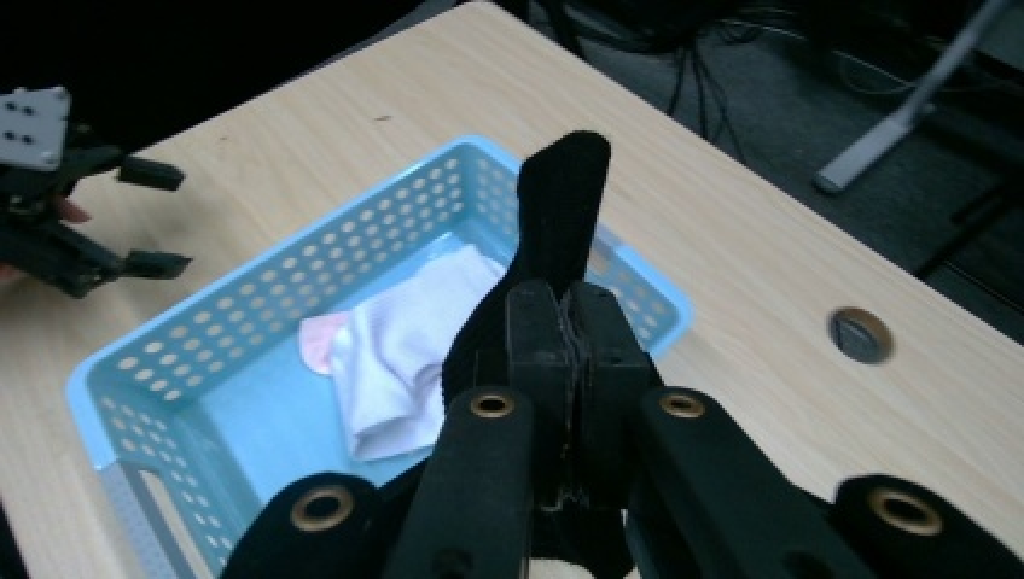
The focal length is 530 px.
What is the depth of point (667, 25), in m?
1.593
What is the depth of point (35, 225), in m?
0.328
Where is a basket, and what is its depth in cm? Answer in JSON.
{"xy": [204, 406], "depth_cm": 35.6}
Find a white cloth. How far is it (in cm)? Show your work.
Location: (399, 329)
Edge pixels: (357, 456), (437, 259)
Span in the image = √((437 - 357)² + (456 - 259)²) = 213 px
Real span ≈ 14.7 cm
Depth = focal length × real span / span in the image = 530 × 14.7 / 213 = 36.6 cm
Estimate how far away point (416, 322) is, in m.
0.358
